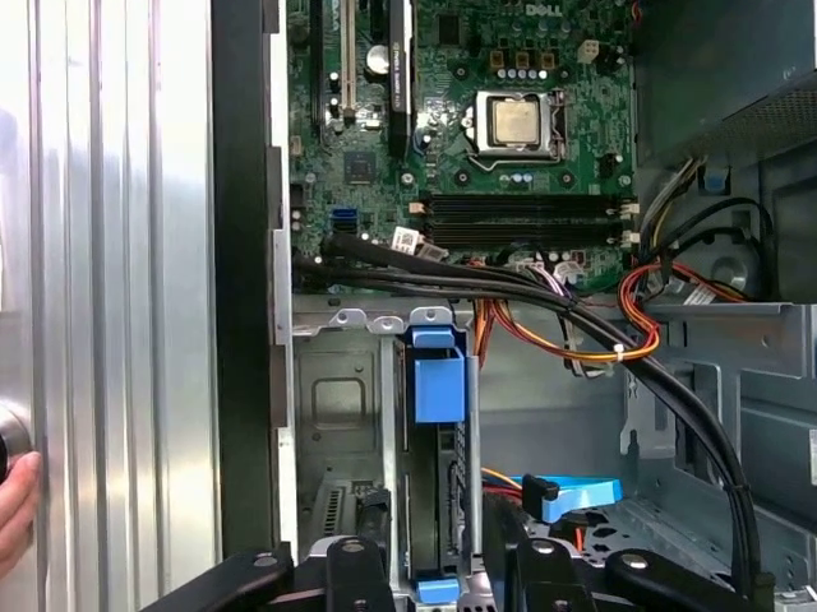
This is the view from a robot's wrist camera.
- What's the physical length of the smooth blue plastic latch at (438, 372)? Give it in cm. Roughly is fine.
- 4 centimetres
- Would the smooth blue plastic latch at (438, 372) make it through a 1 centimetre-wide passage?
- no
